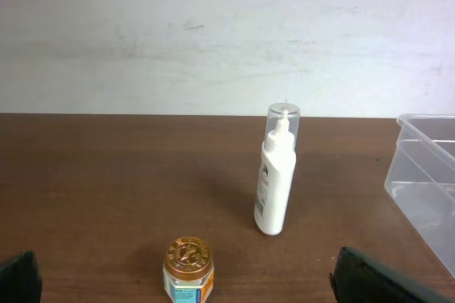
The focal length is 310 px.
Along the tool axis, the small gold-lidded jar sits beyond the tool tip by 4.4 inches.
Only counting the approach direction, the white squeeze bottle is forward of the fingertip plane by 7.5 inches.
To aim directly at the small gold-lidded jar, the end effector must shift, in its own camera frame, down.
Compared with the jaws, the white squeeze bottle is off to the right.
